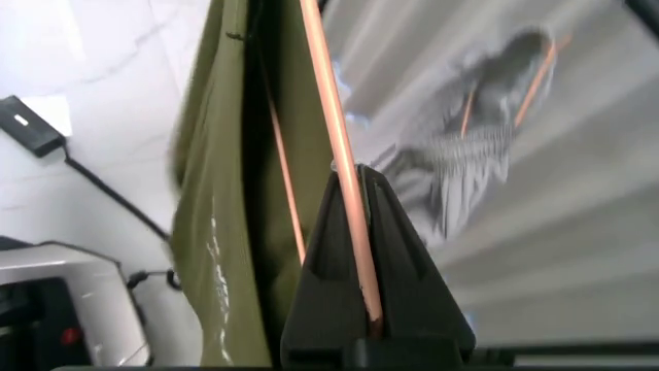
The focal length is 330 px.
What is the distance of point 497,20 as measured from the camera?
991mm

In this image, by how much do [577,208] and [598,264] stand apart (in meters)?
0.162

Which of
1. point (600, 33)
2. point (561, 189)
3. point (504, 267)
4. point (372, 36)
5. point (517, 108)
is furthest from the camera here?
point (372, 36)

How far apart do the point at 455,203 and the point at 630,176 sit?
741 mm

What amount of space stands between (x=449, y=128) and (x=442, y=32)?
2.787 ft

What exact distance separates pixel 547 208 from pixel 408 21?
2.650 ft

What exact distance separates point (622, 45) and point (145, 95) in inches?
59.55

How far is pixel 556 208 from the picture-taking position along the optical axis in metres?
0.966

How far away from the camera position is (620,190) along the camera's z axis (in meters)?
0.817

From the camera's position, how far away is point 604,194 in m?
0.846

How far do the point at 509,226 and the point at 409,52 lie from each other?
760 mm

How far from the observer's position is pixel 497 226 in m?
1.144

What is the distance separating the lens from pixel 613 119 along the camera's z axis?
0.800 m

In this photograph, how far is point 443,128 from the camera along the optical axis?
1.650 ft

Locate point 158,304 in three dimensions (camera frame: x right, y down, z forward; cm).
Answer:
(-52.4, 37.0, 100.8)

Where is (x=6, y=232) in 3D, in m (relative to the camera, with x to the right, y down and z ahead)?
(-0.917, 0.138, 0.926)

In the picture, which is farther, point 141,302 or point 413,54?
point 413,54

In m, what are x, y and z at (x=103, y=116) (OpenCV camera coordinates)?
(-0.823, -0.245, 1.198)

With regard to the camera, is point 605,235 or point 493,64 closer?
point 493,64

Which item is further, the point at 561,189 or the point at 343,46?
the point at 343,46

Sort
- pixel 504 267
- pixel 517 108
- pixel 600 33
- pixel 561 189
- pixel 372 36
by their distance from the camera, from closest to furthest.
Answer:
pixel 517 108 → pixel 600 33 → pixel 561 189 → pixel 504 267 → pixel 372 36

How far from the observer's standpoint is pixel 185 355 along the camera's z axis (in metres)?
0.981

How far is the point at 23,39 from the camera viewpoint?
118.6 centimetres
